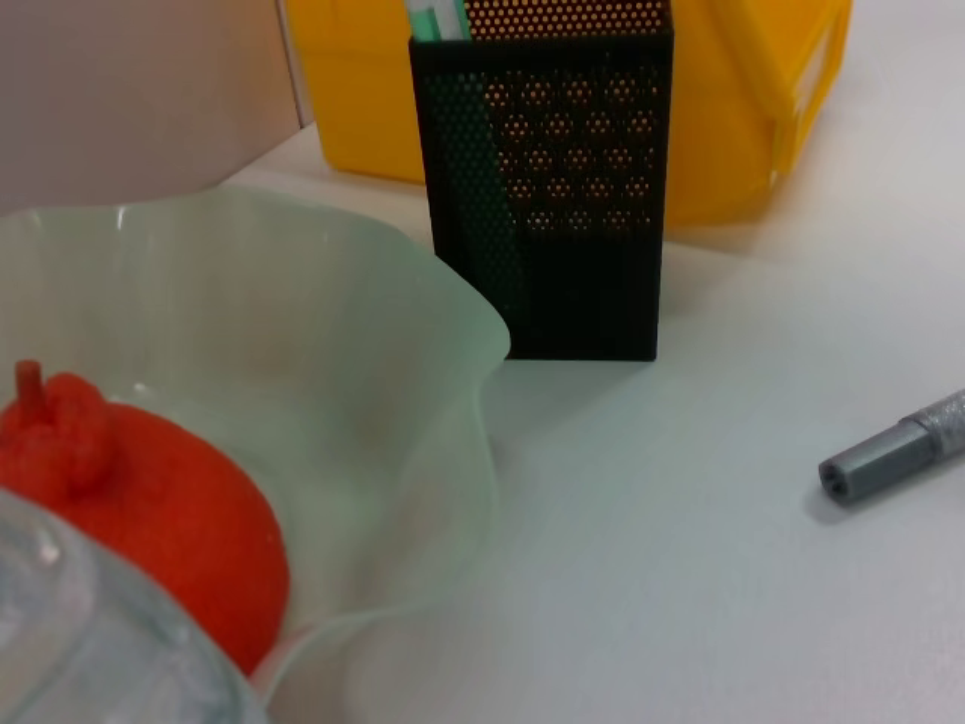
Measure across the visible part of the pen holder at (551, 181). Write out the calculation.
Actual size ≈ 7.0 cm
Opposite edges: (425, 181), (665, 181)
Apparent size = 665 − 425 = 240 px
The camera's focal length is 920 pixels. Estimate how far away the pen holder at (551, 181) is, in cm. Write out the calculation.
Distance from the camera = focal length × actual size / apparent size = 920 × 7.0 / 240 = 26.8 cm
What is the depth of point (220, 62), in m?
0.419
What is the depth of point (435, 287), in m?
0.257
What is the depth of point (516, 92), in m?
0.253
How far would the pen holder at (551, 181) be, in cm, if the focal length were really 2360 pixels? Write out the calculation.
Distance from the camera = focal length × actual size / apparent size = 2360 × 7.0 / 240 = 68.8 cm
